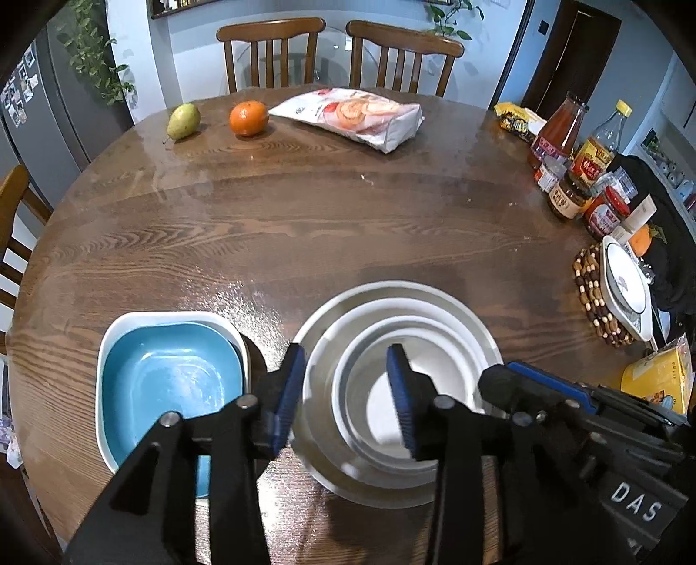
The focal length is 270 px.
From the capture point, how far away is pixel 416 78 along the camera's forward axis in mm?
775

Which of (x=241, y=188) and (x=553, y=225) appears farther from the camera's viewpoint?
(x=553, y=225)

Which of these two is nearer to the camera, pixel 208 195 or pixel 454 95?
pixel 208 195

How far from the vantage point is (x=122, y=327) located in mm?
160

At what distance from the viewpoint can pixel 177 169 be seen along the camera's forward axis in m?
0.296

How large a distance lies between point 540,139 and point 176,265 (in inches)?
23.23

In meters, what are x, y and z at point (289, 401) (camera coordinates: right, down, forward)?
(-0.021, 0.041, 0.086)

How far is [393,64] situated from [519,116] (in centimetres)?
66.8

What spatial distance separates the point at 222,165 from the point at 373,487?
375 mm

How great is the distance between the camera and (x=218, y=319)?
17.9 cm

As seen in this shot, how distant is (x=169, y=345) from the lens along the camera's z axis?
0.172 metres

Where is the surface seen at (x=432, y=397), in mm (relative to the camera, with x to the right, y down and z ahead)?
(28, 39, 82)

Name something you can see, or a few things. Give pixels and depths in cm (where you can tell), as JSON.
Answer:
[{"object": "pear", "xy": [184, 121], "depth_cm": 30.5}, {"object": "beaded trivet", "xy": [592, 296]}, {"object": "snack bag", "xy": [353, 117], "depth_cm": 30.4}, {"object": "nested white bowls", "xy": [378, 403], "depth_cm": 13.6}, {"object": "round wooden table", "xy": [305, 217], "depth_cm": 26.6}]

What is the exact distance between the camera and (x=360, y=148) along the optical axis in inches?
13.29

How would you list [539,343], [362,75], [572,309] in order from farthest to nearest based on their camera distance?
[362,75]
[572,309]
[539,343]

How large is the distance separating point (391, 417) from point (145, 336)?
7.49 inches

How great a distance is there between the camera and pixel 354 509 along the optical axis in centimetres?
14.4

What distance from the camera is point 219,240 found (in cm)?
24.4
